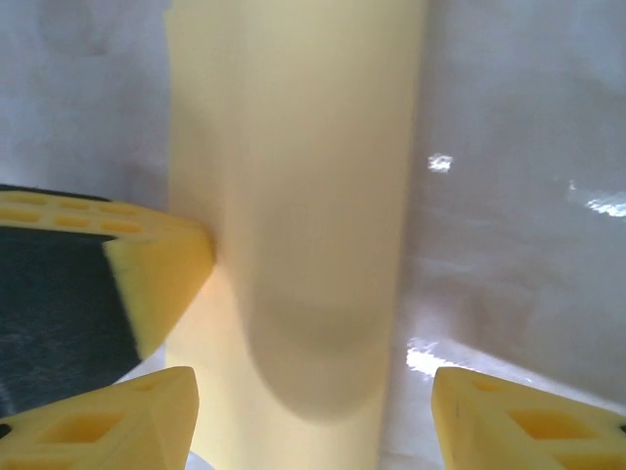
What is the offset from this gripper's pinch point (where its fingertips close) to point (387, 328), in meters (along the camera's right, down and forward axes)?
(0.021, -0.009, 0.020)

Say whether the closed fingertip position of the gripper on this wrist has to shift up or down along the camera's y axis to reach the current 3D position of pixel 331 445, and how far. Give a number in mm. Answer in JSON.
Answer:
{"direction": "down", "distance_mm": 35}

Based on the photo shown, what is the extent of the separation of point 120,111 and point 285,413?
0.12 metres

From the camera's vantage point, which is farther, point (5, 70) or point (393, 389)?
point (5, 70)

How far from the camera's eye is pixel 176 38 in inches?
4.69

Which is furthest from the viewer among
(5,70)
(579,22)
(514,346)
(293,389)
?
(5,70)

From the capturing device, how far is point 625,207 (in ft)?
0.27

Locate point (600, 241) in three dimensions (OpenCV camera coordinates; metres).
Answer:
(0.065, 0.000, 0.087)

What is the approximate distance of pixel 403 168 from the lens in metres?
0.10

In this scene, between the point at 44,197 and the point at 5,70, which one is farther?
the point at 5,70

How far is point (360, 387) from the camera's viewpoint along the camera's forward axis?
0.12 m

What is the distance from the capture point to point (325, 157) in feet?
0.36

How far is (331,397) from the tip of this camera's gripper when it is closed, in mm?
38

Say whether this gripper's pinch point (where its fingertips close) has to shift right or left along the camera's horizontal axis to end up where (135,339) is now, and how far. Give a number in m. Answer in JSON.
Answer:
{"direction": "left", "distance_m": 0.045}

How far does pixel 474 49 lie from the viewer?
0.288ft

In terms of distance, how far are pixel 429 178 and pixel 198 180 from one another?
75 mm

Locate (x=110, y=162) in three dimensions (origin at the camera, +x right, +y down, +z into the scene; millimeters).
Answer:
(-76, -29, 143)

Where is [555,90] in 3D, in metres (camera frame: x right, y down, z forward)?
(0.053, -0.033, 0.083)

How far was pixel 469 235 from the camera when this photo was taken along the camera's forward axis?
0.10 m

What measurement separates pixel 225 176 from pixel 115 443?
8.3cm

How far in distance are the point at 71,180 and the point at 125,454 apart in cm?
12.9

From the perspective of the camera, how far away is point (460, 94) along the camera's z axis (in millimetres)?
91

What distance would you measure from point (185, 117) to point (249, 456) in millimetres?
128

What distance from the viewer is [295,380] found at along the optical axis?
5.17 inches

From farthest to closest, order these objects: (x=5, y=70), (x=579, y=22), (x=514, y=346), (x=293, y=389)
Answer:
(x=5, y=70), (x=293, y=389), (x=514, y=346), (x=579, y=22)

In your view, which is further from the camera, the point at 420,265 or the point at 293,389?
the point at 293,389

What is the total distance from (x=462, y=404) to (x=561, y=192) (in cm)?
5.3
